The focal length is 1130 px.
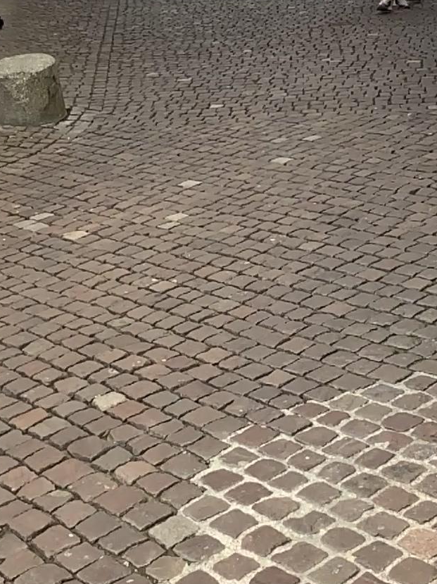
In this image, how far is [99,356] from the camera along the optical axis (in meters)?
3.81

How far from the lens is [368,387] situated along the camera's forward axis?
3347 mm

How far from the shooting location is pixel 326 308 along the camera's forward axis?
399cm

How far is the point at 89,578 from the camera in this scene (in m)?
2.57

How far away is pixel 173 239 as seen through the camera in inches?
194

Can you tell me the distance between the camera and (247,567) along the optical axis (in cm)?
254

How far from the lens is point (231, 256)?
4.65 m

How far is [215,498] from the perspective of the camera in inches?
112

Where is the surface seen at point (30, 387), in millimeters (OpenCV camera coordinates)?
(-606, 309, 3619)

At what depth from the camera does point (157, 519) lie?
2.78 metres
